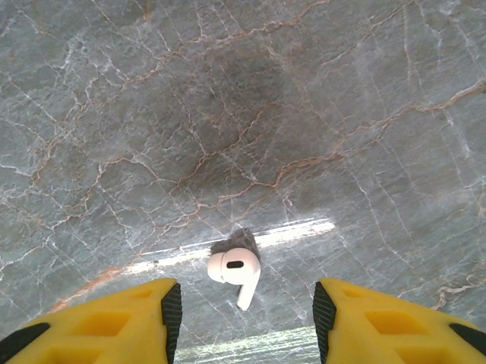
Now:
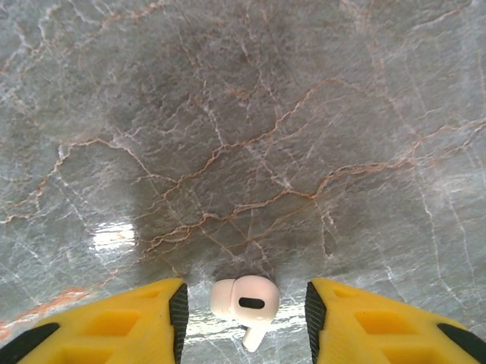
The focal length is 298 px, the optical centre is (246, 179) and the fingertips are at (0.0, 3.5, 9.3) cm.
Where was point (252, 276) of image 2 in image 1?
[237, 250]
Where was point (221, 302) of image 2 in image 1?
[216, 272]
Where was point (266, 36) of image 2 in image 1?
[224, 81]
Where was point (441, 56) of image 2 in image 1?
[345, 80]
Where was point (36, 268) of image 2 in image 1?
[85, 254]
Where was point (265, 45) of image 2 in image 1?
[225, 87]
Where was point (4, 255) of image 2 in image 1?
[64, 245]
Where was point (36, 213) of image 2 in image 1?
[85, 212]
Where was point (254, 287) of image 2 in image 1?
[240, 258]
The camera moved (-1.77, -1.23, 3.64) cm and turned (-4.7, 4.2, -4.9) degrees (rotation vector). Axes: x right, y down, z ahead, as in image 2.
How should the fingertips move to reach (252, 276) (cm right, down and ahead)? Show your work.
In image 1: (237, 250)
Lens distortion: small
With the camera's turn undone = (237, 250) rotated by (4.7, -4.2, 4.9) degrees = (210, 223)
Shift in y = 223 - 276 = -53 px
Pixels from centre = 223 - 179 = 44 px
Depth = (focal length × move down - pixels from centre × move ahead) / shift = (298 × (-1.23) - 44 × 3.64) / (-53) = (-366.54 - 160.16) / (-53) = -526.7 / (-53) = 9.9 cm
Right of the camera = (x - centre x) × depth / focal length = (252 - 246) × 9.9 / 298 = 0.2 cm
Down from the camera = (y - centre y) × depth / focal length = (276 - 179) × 9.9 / 298 = 3.2 cm
From the fingertips = (right, down, depth) - fingertips = (0.2, 3.2, 9.9) - (0.0, 3.5, 9.3) = (0.2, -0.3, 0.6) cm
Between the fingers? maybe
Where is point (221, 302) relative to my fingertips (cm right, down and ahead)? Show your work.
In image 1: (216, 272)
Lens distortion: small
With the camera's turn undone = (216, 272) rotated by (4.7, -4.2, 4.9) degrees = (188, 243)
Shift in y = 243 - 302 = -59 px
Pixels from centre = 243 - 179 = 64 px
Depth = (focal length × move down - pixels from centre × move ahead) / shift = (298 × (-1.23) - 64 × 3.64) / (-59) = (-366.54 - 232.96) / (-59) = -599.5 / (-59) = 10.2 cm
Right of the camera = (x - centre x) × depth / focal length = (221 - 246) × 10.2 / 298 = -0.9 cm
Down from the camera = (y - centre y) × depth / focal length = (302 - 179) × 10.2 / 298 = 4.2 cm
From the fingertips = (right, down, depth) - fingertips = (-0.9, 4.2, 10.2) - (0.0, 3.5, 9.3) = (-0.9, 0.7, 0.9) cm
Between the fingers? maybe
